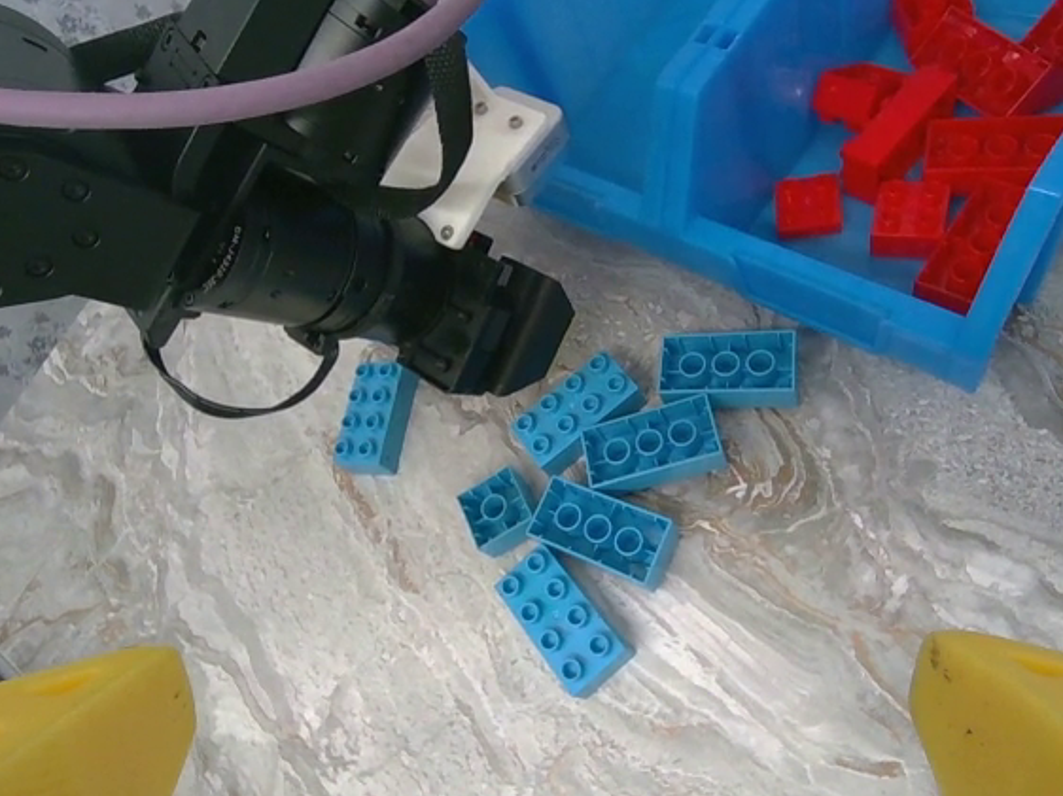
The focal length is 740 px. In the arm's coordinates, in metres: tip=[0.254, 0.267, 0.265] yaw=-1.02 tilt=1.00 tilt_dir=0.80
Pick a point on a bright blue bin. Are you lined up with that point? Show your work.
Bright blue bin: at (732, 44)
Spot straight below the gripper: (777, 762)
Gap right in the image ~ 0.041 m, after correcting for the viewing angle (in raw pixels, the point is left of the landing spot)
Gap up in the image ~ 0.267 m
Image right, in the arm's axes = (cos(yaw), sin(yaw)) = (cos(-1.02), sin(-1.02)) = (0.523, -0.852)
Image up, in the arm's axes = (-sin(yaw), cos(yaw)) = (0.852, 0.523)
Move = gap right * image right + gap up * image up = 0.041 * (0.523, -0.852) + 0.267 * (0.852, 0.523) = (0.249, 0.105) m
Goal = tip + move = (0.254, 0.267) + (0.249, 0.105) = (0.503, 0.372) m
Length of the move = sqrt(0.249**2 + 0.105**2) = 0.270 m
Lined up (within 0.02 m)? 0.270 >= 0.02, so no
